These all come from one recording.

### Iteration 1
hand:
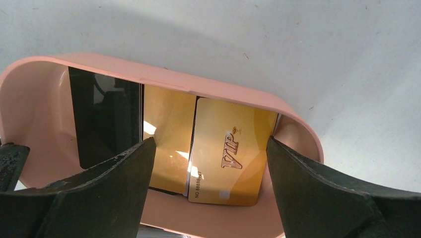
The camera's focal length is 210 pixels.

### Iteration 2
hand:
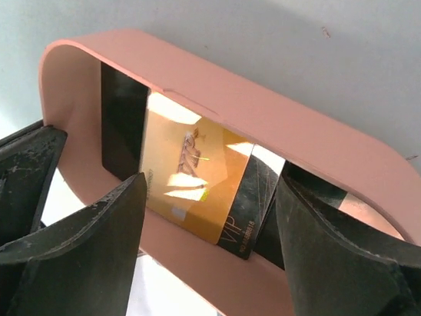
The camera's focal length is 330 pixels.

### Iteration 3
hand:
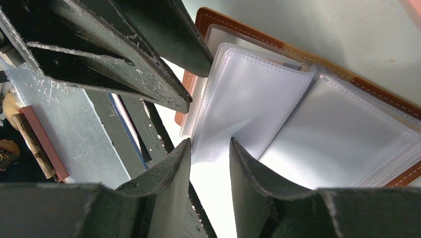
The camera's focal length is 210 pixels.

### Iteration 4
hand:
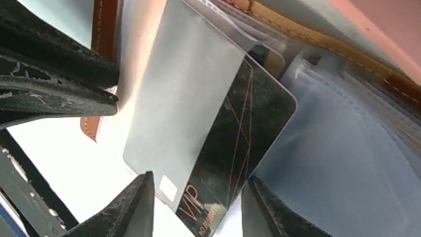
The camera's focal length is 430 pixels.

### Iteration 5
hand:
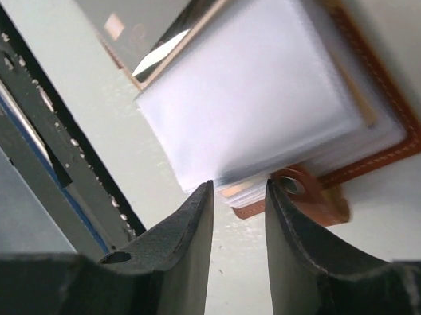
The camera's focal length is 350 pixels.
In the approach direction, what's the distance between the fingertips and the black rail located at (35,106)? 10 centimeters.
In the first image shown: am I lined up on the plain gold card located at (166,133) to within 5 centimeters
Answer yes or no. Yes.
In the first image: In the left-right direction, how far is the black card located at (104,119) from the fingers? Left: 7 centimeters.
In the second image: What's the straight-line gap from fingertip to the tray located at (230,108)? 4 centimeters.
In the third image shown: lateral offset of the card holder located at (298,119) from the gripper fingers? Right: 5 centimeters.
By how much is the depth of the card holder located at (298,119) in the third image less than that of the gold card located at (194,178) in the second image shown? 4 centimeters.
